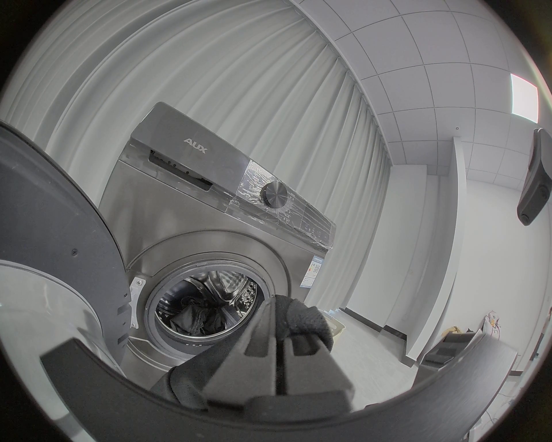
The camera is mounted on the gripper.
Which of these two is further from the camera: the surface at (214, 239), the surface at (198, 196)?

Looks like the surface at (214, 239).

The surface at (226, 160) closer than the surface at (320, 302)?

Yes

What's the depth of the surface at (354, 308) in this frame?

Depth: 2.036m.

depth of the surface at (180, 228)

Depth: 0.237m.

Give me the range from the camera to the surface at (222, 199).

About 0.268m from the camera.

